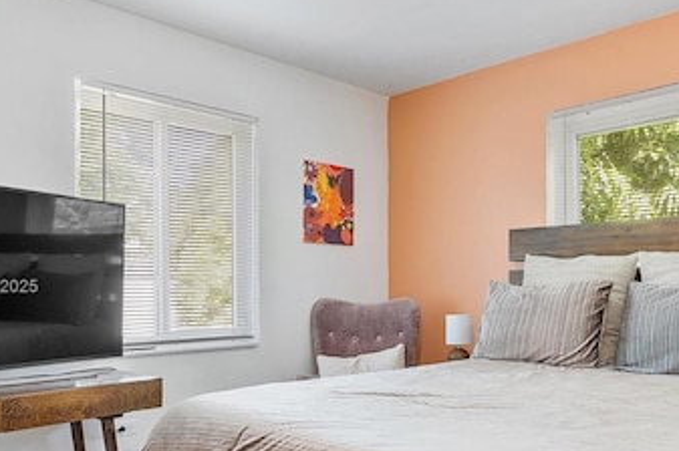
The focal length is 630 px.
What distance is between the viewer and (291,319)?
3.83 m

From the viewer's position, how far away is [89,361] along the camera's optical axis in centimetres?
306

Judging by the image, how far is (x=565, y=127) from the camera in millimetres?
3479

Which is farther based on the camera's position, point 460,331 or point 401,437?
point 460,331

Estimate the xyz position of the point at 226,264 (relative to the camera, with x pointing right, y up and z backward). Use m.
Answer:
(-0.61, -0.23, -3.63)

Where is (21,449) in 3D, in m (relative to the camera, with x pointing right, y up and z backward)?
(-1.37, -0.99, -2.87)

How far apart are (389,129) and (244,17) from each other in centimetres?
149

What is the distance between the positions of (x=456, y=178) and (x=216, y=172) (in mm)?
1454

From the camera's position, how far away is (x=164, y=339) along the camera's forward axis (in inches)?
132

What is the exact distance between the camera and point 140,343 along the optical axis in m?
3.25

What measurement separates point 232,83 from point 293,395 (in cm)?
226

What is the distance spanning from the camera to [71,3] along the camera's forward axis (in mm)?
3208

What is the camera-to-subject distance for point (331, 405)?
5.86 ft

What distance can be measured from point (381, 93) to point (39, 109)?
7.14 ft

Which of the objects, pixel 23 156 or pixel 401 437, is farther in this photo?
pixel 23 156

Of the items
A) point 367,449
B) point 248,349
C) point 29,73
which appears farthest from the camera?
point 248,349

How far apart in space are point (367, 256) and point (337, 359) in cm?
88

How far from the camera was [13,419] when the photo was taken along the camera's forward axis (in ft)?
7.59

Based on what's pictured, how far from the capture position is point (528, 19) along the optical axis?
317 cm

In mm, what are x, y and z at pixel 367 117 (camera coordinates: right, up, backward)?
(215, 724, -4405)

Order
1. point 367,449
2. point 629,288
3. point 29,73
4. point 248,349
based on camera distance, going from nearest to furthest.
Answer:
point 367,449 < point 629,288 < point 29,73 < point 248,349

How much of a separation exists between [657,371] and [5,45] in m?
3.04

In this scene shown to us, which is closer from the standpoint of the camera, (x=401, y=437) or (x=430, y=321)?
(x=401, y=437)
